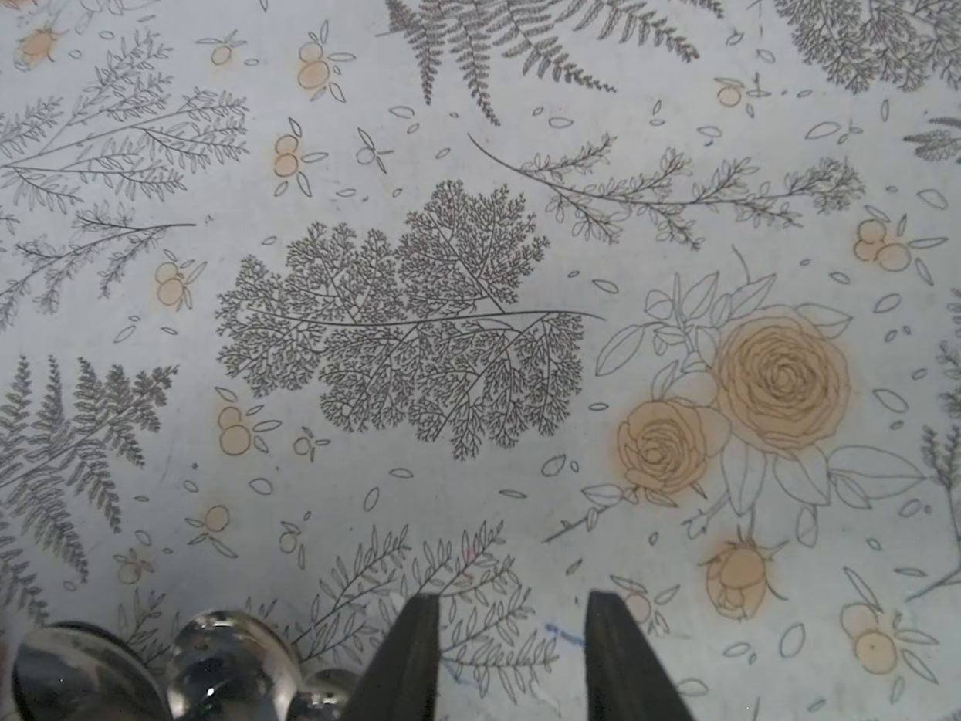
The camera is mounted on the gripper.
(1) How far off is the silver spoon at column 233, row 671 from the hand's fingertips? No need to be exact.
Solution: 10 cm.
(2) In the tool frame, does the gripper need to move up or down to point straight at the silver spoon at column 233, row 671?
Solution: Down.
